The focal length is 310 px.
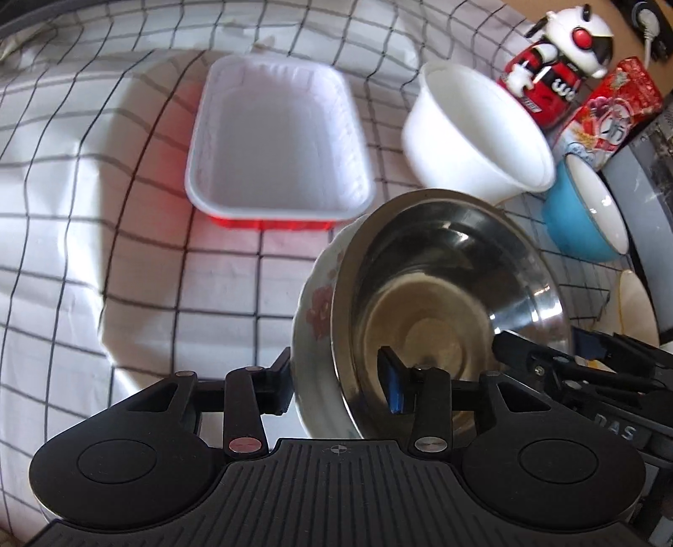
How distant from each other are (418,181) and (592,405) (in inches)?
8.80

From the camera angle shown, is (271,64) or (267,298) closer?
(267,298)

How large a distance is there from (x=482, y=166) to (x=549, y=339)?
12.5 cm

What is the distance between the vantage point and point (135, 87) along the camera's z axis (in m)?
0.16

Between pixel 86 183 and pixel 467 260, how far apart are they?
24.1 cm

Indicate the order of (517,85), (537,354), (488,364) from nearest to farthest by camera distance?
1. (537,354)
2. (488,364)
3. (517,85)

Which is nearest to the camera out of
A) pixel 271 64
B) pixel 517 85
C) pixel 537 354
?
pixel 537 354

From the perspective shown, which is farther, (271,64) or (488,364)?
(271,64)

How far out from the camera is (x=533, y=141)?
238 mm

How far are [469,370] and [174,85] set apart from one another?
0.30 metres

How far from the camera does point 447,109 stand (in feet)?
0.83

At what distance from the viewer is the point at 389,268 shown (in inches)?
6.86

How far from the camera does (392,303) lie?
0.591ft

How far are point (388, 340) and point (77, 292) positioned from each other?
0.621ft

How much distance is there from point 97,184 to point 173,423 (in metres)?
0.15

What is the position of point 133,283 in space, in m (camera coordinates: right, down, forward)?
(-0.116, 0.003, 0.152)

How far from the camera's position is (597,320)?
0.955 ft

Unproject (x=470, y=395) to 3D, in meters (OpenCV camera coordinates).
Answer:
(0.043, 0.038, 0.090)

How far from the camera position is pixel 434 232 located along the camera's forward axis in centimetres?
17.4

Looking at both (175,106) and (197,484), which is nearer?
(197,484)

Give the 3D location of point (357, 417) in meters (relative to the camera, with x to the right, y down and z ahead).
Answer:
(0.007, 0.048, 0.101)

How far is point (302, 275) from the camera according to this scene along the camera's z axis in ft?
0.65

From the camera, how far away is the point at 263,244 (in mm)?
197
